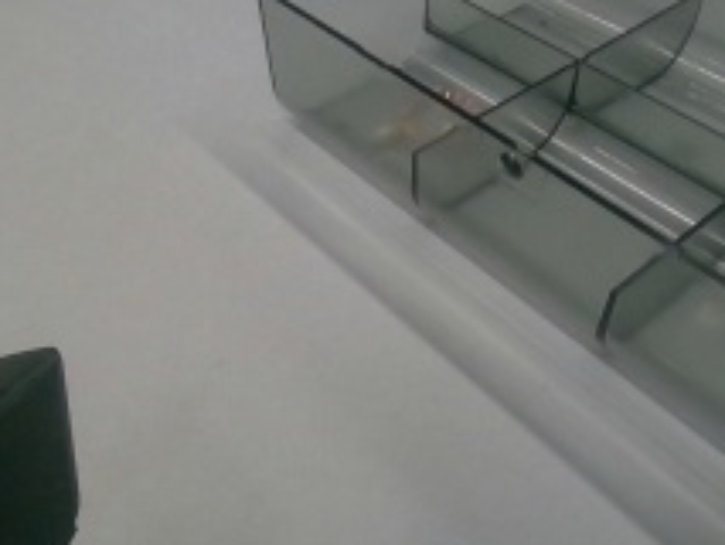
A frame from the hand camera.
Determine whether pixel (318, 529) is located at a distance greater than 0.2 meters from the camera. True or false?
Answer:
false
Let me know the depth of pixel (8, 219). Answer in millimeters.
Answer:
The distance from the camera to pixel (8, 219) is 204 millimeters.
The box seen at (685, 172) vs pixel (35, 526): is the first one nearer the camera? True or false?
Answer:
false
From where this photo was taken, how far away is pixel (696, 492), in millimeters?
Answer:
The distance between the lens and pixel (696, 492) is 147 millimeters.
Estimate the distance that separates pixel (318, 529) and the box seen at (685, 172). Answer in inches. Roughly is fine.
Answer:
A straight line from pixel (318, 529) to the box seen at (685, 172) would be 5 inches long.
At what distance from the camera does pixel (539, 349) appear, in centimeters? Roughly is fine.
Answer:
Pixel (539, 349) has a depth from the camera of 17 centimeters.
